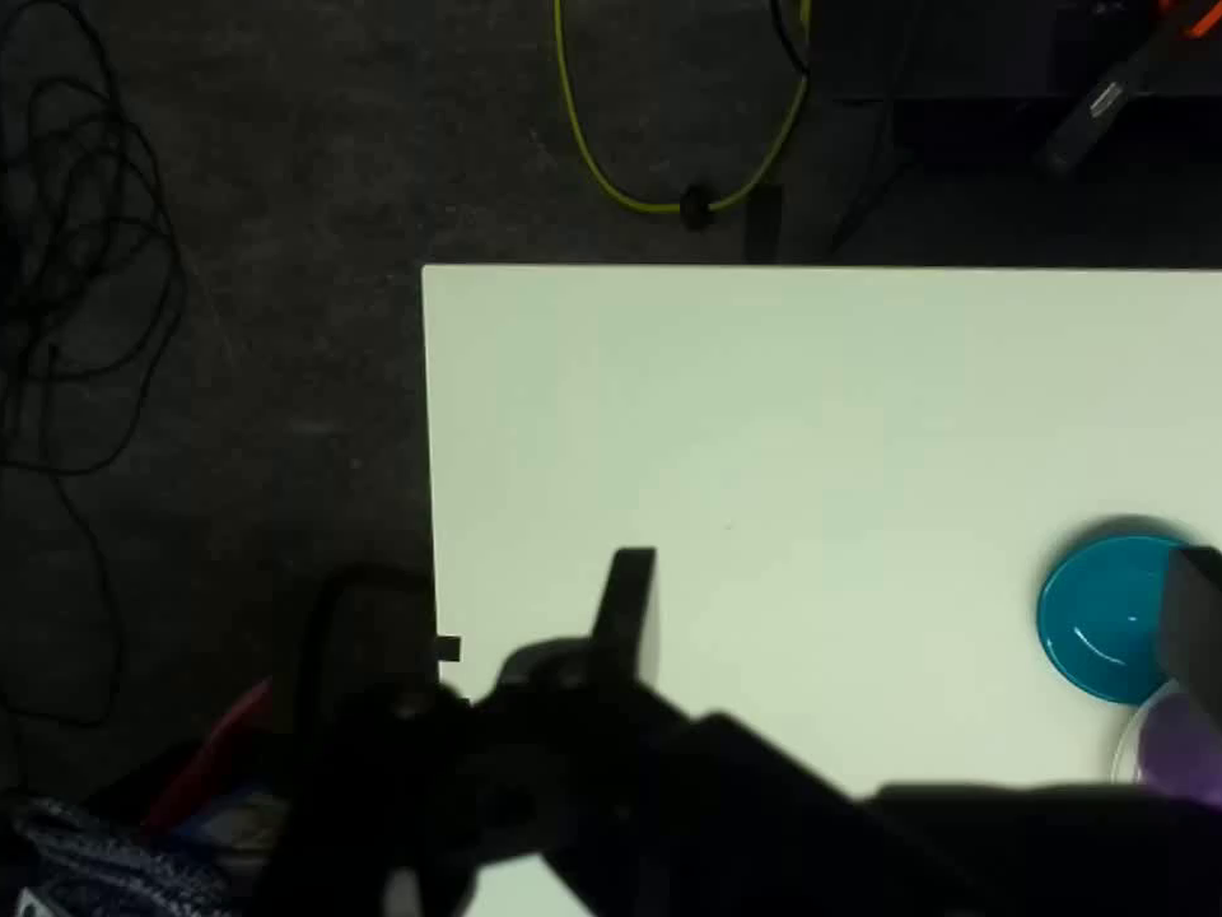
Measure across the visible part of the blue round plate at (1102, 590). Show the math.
Actual size ≈ 9.2 cm
Edges: (1095, 696), (1114, 536)
Size in pixels = √((1114 − 1095)² + (696 − 536)²) = 161 px
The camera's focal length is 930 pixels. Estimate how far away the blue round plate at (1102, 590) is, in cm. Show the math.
Depth = focal length × actual size ÷ size in pixels = 930 × 9.2 ÷ 161 = 53.1 cm
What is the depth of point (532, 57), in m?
1.439
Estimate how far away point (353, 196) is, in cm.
156.5
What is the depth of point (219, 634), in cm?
181.5
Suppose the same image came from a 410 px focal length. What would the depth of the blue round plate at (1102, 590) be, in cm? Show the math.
Depth = focal length × actual size ÷ size in pixels = 410 × 9.2 ÷ 161 = 23.4 cm
